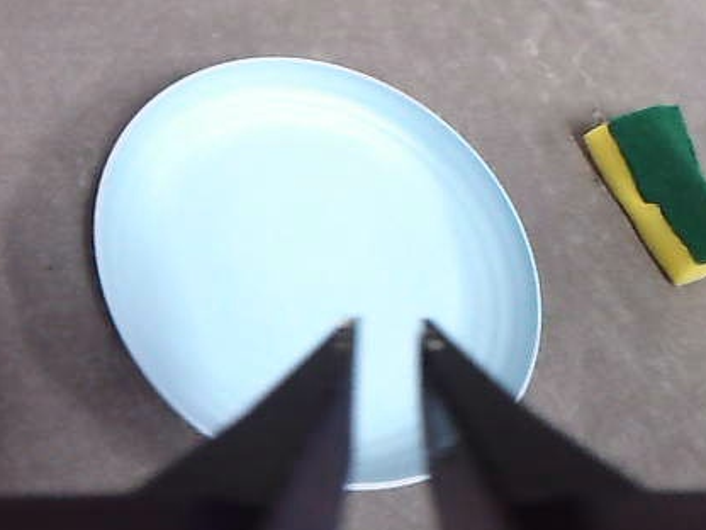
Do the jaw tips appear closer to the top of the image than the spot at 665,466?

Yes.

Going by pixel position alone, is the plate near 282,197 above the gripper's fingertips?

Yes.

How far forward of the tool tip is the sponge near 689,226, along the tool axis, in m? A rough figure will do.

Something like 0.29 m.

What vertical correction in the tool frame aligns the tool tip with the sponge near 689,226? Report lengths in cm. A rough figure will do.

The gripper's vertical error to the sponge near 689,226, expressed in its own frame, is 10 cm down.

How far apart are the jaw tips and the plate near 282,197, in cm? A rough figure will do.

23 cm in a straight line.

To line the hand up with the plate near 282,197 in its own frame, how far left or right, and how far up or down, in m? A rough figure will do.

The alignment correction needed for the plate near 282,197 in the gripper's own frame is 0.05 m to the left and 0.06 m down.

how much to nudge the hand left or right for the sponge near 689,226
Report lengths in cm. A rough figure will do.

For the sponge near 689,226: 17 cm to the right.

